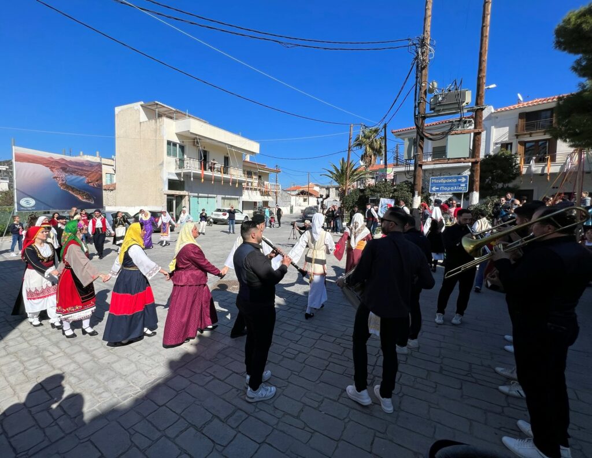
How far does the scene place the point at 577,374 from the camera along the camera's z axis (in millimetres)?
3178

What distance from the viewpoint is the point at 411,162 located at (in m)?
24.6

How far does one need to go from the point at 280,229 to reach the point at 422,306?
17.3 metres

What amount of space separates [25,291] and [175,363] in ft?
9.28

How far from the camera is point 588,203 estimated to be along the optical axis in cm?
898

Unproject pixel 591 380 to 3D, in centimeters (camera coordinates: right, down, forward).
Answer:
(317, 163, 306)

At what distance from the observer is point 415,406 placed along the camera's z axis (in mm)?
2666

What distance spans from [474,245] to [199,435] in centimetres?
293

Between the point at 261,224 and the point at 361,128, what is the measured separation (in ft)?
72.2

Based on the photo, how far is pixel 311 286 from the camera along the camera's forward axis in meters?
4.78

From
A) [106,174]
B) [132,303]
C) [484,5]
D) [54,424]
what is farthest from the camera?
[106,174]

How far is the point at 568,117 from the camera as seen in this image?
693 centimetres

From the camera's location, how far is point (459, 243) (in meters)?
4.23

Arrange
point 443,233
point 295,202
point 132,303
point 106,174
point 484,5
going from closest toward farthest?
point 132,303
point 443,233
point 484,5
point 106,174
point 295,202

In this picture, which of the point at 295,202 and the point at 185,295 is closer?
the point at 185,295

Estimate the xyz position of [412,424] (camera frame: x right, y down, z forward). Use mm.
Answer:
(1001, 1676, 2451)

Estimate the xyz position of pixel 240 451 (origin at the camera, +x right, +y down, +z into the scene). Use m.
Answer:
(-0.42, 1.70, 2.19)

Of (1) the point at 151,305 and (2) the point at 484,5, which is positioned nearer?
(1) the point at 151,305

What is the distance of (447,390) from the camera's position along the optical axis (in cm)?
290

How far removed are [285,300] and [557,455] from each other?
165 inches

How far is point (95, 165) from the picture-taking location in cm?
1798

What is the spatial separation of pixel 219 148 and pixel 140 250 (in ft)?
93.0

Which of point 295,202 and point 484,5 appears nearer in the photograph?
point 484,5
